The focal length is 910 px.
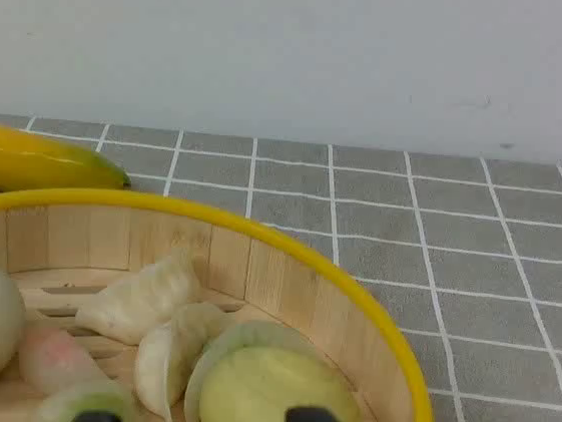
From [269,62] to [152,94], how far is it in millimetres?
75

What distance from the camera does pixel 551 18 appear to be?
529 millimetres

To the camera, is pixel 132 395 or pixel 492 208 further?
pixel 492 208

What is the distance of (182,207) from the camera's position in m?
0.38

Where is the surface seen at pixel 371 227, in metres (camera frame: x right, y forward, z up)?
(0.047, 0.490, -0.009)

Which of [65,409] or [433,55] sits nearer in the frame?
[65,409]

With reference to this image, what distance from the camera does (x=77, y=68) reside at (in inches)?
21.76

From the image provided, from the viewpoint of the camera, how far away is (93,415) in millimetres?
111

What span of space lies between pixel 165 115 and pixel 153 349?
0.27m

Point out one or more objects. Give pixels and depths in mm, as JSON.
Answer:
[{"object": "pale green bun", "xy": [266, 394], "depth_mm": 285}]

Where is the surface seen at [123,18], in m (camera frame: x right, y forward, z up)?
(-0.093, 0.535, 0.114)

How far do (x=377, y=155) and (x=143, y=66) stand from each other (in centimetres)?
15.1

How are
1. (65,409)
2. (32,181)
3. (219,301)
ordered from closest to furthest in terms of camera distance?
(65,409) < (219,301) < (32,181)

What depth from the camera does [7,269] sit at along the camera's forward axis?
381 mm

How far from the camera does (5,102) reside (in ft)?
1.86

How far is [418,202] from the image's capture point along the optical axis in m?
0.52

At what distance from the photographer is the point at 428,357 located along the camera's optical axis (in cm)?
40.2

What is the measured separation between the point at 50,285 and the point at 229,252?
7.9cm
